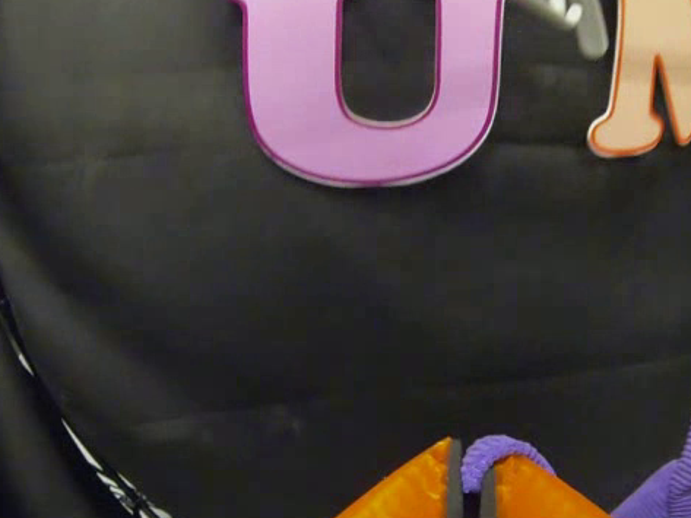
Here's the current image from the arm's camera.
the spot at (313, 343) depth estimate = 51.0 centimeters.
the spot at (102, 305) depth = 49.3 centimeters.
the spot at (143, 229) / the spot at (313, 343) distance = 22.9 centimeters.
